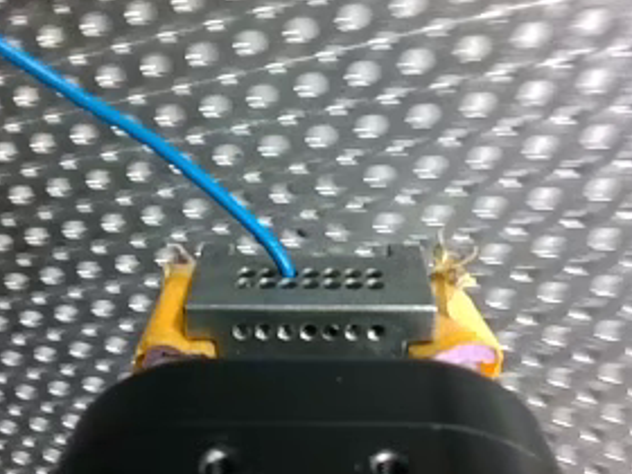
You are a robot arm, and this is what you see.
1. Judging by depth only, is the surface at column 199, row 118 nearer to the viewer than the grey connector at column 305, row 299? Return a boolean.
false
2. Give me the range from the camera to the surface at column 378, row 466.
0.074 m
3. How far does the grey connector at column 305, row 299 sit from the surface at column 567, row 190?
0.172 m
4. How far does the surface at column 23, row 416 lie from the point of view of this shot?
0.358 m
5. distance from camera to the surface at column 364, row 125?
0.262 m
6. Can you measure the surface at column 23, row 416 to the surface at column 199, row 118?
0.199 m
